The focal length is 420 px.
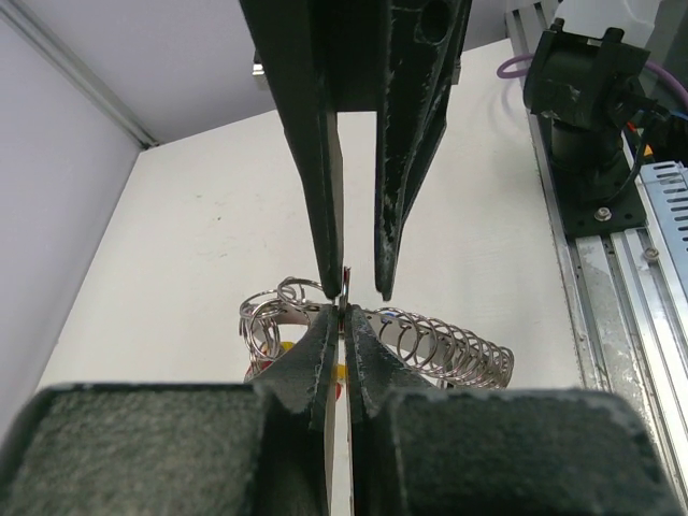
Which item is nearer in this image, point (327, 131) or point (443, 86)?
point (327, 131)

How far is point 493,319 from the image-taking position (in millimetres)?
399

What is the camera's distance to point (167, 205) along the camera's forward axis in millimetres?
709

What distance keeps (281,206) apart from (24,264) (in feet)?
1.360

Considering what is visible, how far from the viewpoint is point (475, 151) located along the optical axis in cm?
51.0

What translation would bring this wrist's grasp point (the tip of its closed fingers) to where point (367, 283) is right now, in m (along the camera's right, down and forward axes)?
(0.025, 0.006, 0.327)

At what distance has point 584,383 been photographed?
1.128 ft

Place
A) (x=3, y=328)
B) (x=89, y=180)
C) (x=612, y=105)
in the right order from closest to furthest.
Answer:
(x=612, y=105) → (x=3, y=328) → (x=89, y=180)

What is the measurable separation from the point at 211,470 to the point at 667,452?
38.5 centimetres

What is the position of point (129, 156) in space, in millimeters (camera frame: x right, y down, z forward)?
(-438, -216, 852)

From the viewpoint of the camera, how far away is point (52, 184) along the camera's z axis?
696mm

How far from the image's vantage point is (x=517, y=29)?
0.597m

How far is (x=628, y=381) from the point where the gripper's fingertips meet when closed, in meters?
0.302

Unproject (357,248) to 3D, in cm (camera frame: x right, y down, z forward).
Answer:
(1.5, -1.6, 50.6)

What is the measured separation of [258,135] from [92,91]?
348 mm

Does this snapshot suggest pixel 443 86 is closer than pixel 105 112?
Yes

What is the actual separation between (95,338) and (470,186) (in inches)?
22.12

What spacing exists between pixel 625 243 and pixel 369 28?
372 millimetres

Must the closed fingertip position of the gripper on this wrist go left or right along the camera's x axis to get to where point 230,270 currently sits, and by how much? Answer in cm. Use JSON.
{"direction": "left", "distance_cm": 15.4}

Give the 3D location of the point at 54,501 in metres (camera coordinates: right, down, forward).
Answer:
(-0.020, 0.017, 0.029)

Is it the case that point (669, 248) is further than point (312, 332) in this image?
Yes

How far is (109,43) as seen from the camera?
0.708 meters

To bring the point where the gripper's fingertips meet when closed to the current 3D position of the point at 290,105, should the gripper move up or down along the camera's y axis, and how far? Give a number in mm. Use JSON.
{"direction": "up", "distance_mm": 60}

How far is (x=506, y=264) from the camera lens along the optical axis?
1.384 ft

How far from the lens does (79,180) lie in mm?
744

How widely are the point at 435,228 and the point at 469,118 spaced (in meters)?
0.170

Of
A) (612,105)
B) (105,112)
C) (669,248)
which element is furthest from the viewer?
(105,112)
